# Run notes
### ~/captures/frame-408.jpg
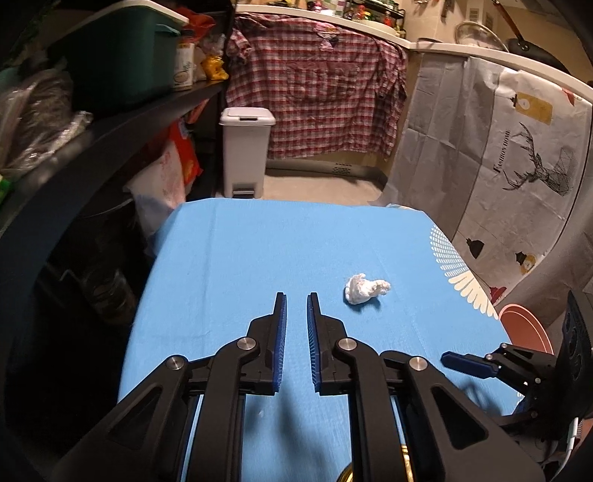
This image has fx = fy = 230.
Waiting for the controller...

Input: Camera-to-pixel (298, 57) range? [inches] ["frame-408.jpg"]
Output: 28.4
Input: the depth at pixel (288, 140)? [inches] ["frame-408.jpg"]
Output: 37.8
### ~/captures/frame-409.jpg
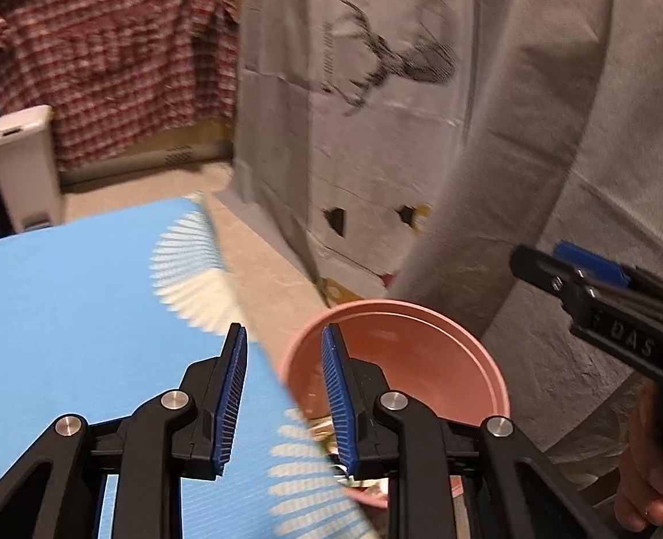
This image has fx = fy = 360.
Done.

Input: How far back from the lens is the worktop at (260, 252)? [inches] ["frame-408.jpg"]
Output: 10.7
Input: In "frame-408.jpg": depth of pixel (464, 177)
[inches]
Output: 21.9
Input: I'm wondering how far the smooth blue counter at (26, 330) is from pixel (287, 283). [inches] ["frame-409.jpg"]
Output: 23.9
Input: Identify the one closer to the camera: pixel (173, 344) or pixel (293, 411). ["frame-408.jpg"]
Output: pixel (293, 411)
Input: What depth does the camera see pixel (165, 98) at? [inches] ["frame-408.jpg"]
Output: 10.8
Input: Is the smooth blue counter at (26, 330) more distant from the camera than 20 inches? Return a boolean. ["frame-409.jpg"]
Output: False
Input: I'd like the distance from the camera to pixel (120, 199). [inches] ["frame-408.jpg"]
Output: 11.2
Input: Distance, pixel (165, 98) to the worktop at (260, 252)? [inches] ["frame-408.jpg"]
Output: 11.6
